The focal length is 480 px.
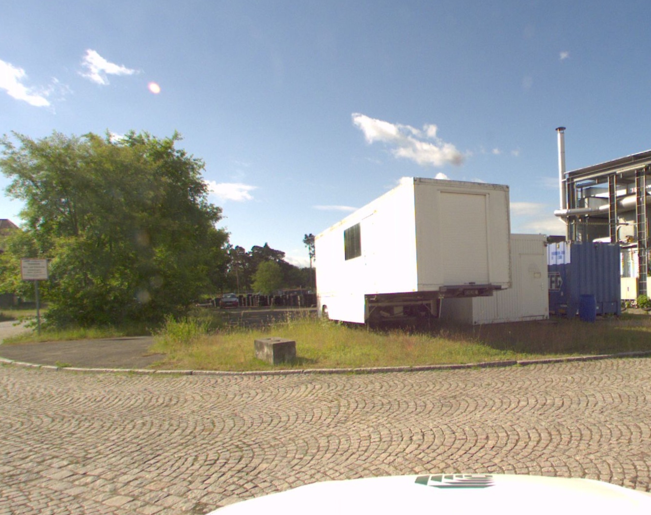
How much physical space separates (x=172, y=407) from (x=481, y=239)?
23.0ft

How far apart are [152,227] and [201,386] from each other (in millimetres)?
15538

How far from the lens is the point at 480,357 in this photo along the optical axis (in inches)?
354

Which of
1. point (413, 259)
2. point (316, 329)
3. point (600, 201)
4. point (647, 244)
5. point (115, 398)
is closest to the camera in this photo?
point (115, 398)

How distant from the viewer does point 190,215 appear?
3106 centimetres

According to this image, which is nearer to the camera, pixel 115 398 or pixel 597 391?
pixel 597 391

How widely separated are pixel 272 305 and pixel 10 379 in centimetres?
3099

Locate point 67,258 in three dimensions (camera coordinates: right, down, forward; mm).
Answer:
(-9312, 134, 21299)

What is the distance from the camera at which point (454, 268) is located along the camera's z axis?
10.4 m

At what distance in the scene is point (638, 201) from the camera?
18.6 m

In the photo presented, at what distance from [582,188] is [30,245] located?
25.1 metres

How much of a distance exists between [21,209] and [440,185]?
20.1 m

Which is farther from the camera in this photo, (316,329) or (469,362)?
(316,329)

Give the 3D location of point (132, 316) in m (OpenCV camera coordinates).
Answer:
(-7.74, 2.56, 22.86)

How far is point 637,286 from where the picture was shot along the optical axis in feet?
60.3

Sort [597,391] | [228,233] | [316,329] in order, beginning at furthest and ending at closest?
1. [228,233]
2. [316,329]
3. [597,391]

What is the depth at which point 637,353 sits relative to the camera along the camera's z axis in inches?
331

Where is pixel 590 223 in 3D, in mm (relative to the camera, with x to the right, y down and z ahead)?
(13423, -1840, 21946)

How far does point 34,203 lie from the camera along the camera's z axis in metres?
22.8

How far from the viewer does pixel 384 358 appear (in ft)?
31.6

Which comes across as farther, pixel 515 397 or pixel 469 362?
pixel 469 362

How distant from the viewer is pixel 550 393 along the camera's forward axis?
236 inches

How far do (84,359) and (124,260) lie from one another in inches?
410
